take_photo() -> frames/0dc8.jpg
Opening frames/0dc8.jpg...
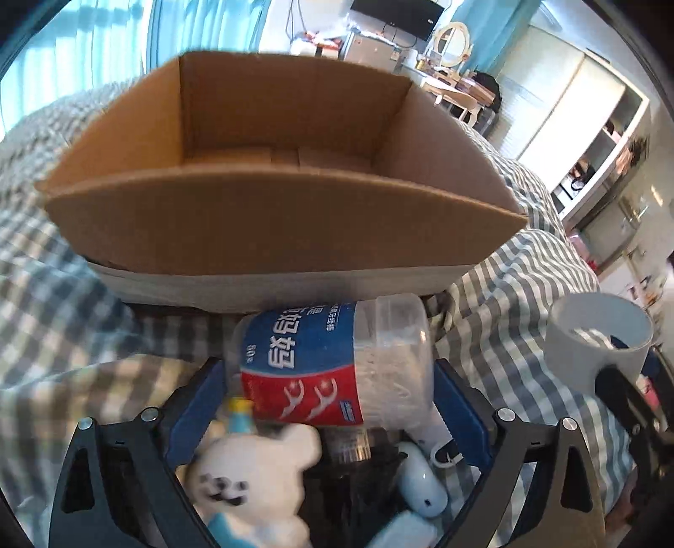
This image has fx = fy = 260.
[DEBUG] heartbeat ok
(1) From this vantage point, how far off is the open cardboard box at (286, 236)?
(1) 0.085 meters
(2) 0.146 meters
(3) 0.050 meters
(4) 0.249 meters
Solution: (1) 0.085 meters
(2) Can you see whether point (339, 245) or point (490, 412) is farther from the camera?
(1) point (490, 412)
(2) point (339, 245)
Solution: (2) point (339, 245)
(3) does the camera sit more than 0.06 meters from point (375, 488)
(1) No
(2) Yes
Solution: (2) Yes
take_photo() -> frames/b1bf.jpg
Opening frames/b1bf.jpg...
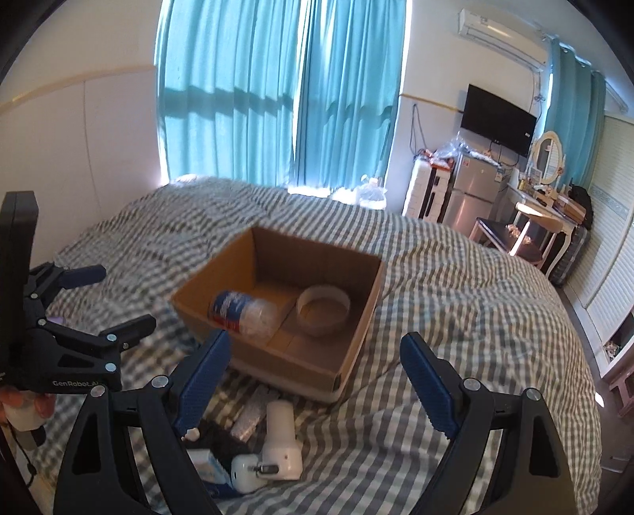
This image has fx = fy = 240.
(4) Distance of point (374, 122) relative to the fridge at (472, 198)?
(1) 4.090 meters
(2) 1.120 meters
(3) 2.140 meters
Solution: (2) 1.120 meters
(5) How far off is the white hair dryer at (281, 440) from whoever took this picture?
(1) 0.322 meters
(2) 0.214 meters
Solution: (2) 0.214 meters
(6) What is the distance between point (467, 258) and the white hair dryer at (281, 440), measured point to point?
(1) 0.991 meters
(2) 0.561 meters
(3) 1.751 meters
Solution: (2) 0.561 meters
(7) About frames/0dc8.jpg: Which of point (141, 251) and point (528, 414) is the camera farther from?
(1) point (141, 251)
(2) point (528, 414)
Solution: (2) point (528, 414)
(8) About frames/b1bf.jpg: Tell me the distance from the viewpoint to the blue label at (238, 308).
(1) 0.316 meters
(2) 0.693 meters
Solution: (1) 0.316 meters
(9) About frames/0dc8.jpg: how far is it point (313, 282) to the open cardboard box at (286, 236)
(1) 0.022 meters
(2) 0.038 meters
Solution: (2) 0.038 meters
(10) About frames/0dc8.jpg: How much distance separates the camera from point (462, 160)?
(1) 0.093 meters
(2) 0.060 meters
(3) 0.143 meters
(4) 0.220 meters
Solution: (3) 0.143 meters
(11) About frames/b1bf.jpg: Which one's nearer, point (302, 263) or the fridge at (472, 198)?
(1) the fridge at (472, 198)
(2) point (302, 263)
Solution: (2) point (302, 263)
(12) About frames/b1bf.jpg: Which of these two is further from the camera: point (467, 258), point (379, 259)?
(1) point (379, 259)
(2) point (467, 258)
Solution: (2) point (467, 258)
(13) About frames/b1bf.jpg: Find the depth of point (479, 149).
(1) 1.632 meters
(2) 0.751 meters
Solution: (1) 1.632 meters
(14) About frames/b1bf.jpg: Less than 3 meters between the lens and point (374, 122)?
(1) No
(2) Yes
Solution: (2) Yes
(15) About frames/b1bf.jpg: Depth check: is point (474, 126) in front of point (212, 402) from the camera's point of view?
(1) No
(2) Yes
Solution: (1) No
